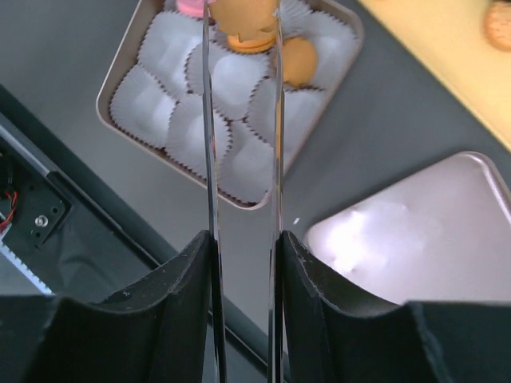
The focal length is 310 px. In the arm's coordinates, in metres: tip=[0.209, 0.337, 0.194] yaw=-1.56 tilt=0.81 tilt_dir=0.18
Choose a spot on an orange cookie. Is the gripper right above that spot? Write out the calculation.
Orange cookie: at (243, 16)
Where the gripper would land: (279, 201)
Offset right in the image ~ -0.014 m
Offset up in the image ~ 0.128 m
Image right, in the arm's axes = (cos(yaw), sin(yaw)) = (cos(-1.56), sin(-1.56)) = (0.011, -1.000)
Image up, in the arm's axes = (-sin(yaw), cos(yaw)) = (1.000, 0.011)
Move = offset right * image right + offset up * image up = -0.014 * (0.011, -1.000) + 0.128 * (1.000, 0.011) = (0.128, 0.015) m
Target = tip + move = (0.209, 0.337) + (0.128, 0.015) = (0.337, 0.352) m
Distance to move = sqrt(0.128**2 + 0.015**2) = 0.129 m
Lined up (within 0.02 m)? 0.129 >= 0.02, so no
